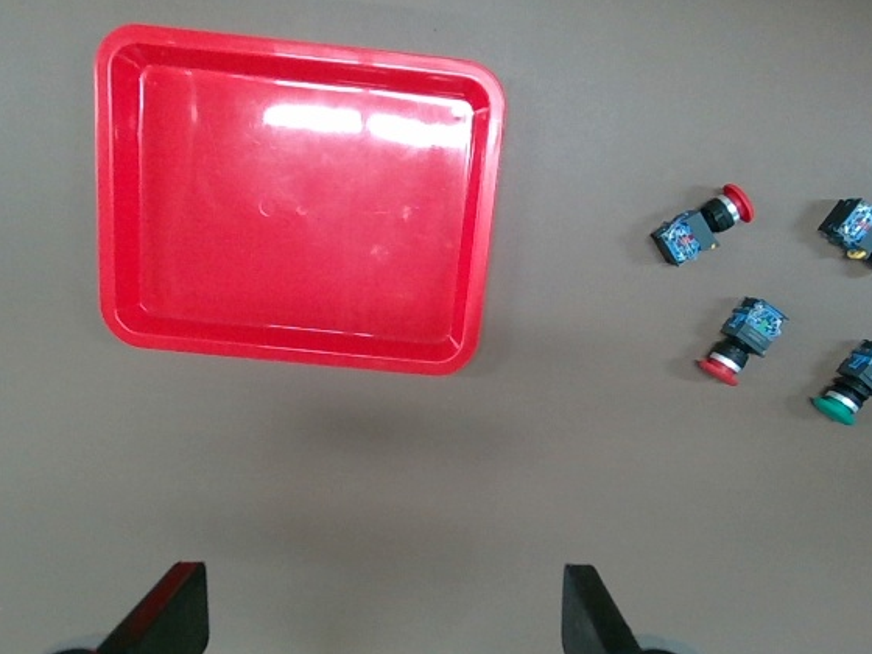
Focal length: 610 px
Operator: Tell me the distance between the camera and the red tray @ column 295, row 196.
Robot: It's 0.530 m away.
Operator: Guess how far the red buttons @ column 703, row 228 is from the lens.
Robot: Roughly 0.514 m.
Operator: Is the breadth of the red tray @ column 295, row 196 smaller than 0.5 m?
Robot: yes
